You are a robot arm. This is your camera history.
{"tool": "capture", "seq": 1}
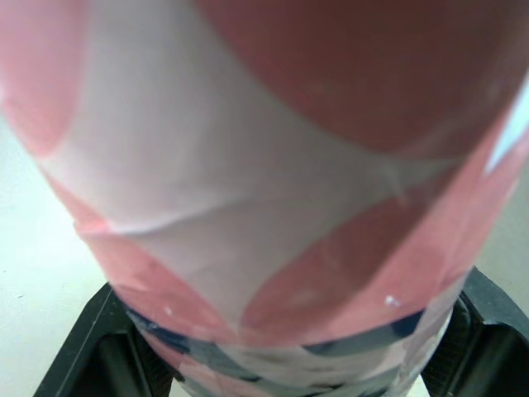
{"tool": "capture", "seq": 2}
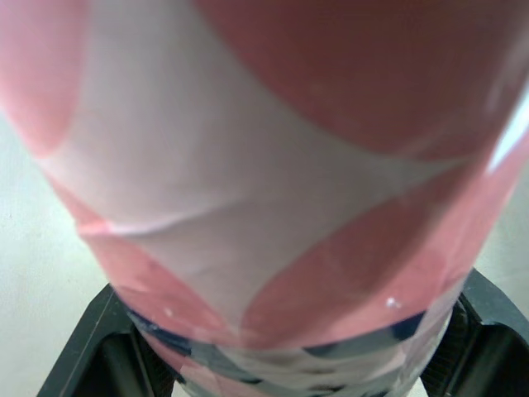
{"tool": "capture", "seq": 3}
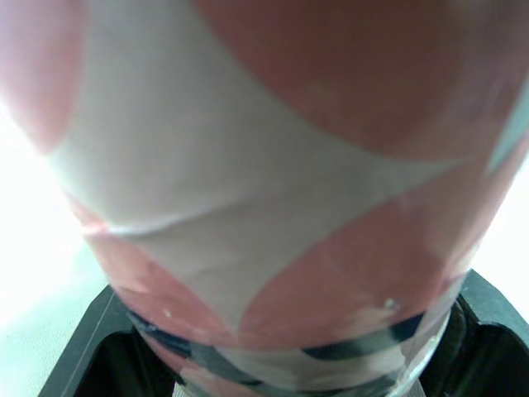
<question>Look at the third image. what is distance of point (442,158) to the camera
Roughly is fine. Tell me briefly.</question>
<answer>5 cm from the camera.</answer>
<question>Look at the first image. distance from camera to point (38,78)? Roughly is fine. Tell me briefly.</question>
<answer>I'd say 6 cm.</answer>
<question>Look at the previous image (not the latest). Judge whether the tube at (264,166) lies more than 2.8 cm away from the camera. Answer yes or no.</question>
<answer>Yes</answer>
